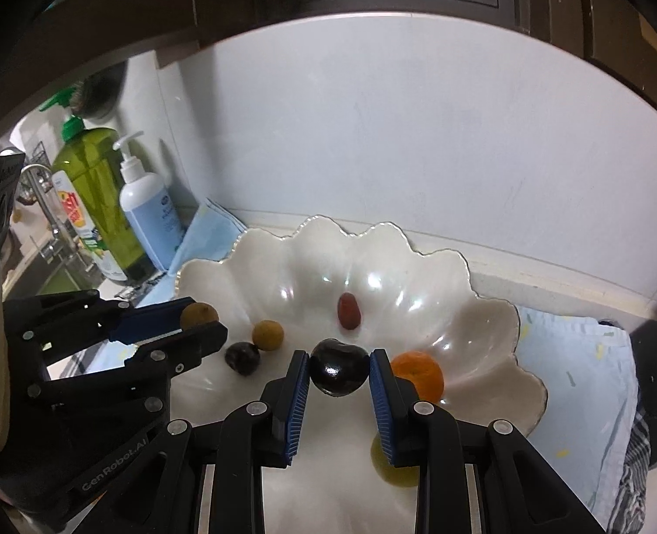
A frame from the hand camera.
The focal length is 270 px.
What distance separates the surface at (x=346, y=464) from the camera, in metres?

0.143

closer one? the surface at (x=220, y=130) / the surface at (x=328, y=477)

surface at (x=328, y=477)

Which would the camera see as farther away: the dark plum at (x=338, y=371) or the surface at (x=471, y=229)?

surface at (x=471, y=229)

